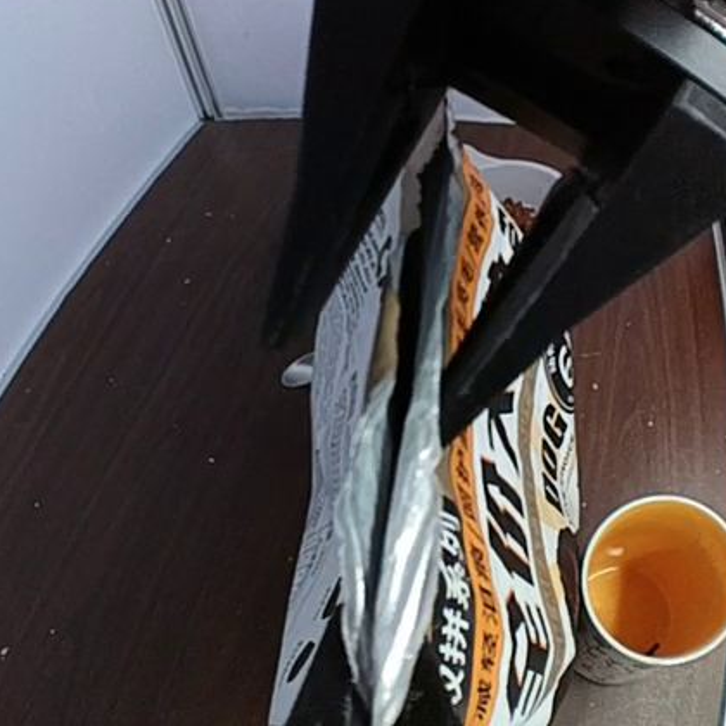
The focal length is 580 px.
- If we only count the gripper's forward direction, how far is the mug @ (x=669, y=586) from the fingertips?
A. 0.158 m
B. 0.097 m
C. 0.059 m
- A. 0.158 m
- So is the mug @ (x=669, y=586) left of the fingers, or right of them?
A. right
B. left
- A. right
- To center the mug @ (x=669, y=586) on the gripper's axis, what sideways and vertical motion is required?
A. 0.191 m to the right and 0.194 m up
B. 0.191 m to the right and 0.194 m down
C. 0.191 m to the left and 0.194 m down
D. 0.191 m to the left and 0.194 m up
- B. 0.191 m to the right and 0.194 m down
